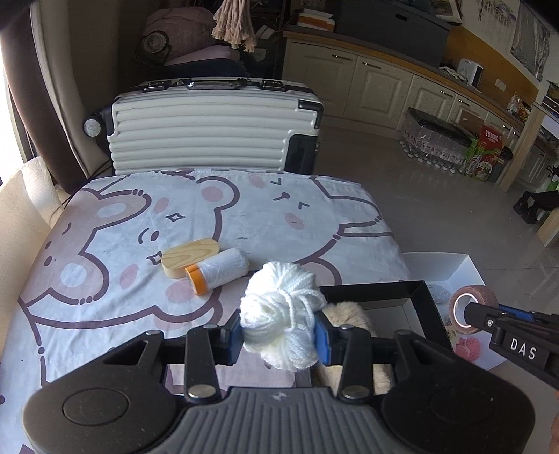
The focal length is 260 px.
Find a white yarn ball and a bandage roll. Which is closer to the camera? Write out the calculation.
White yarn ball: pixel (282, 298), depth ≈ 13.7 cm
Bandage roll: pixel (227, 265), depth ≈ 35.4 cm
Comparison: 13.7 < 35.4
Closer: white yarn ball
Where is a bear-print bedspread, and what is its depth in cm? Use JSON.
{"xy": [97, 287], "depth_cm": 33.8}
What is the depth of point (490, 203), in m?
1.130
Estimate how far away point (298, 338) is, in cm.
12.9
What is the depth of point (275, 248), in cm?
43.4
